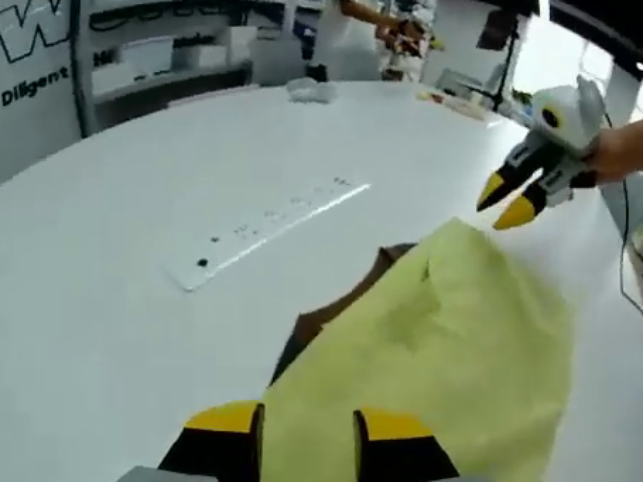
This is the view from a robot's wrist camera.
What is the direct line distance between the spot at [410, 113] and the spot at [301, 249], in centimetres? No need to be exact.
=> 75 centimetres
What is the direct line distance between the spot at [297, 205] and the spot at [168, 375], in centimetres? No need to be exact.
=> 24 centimetres
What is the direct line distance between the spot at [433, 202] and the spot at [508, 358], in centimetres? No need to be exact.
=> 25 centimetres
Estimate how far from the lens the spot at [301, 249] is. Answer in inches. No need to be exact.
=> 12 inches
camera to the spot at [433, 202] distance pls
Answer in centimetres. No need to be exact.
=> 41 centimetres
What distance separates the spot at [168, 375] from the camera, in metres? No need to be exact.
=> 0.18 metres
